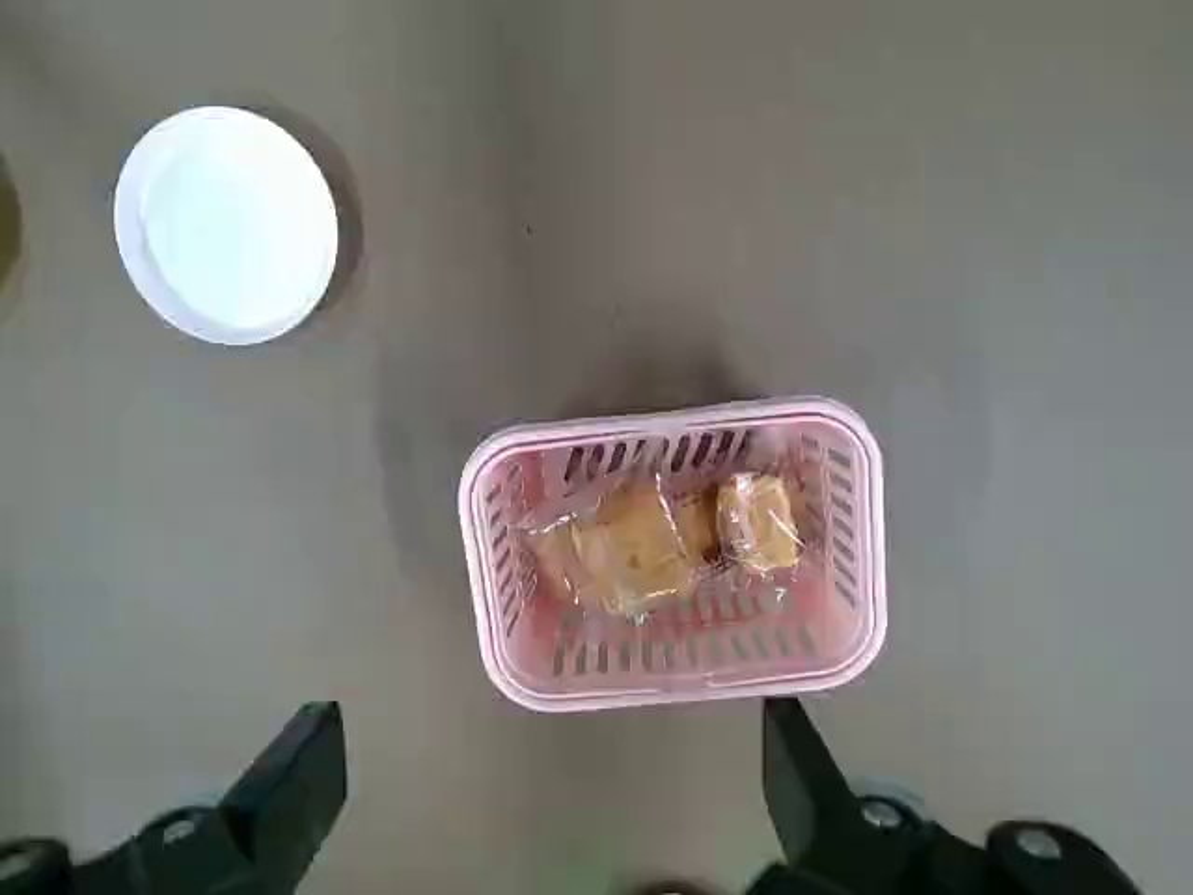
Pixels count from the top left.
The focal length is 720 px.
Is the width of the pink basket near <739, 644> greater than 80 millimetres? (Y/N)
Y
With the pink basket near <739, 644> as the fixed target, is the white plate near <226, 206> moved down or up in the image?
down
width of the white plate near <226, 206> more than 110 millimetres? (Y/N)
Y
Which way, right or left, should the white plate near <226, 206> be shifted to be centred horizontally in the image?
right
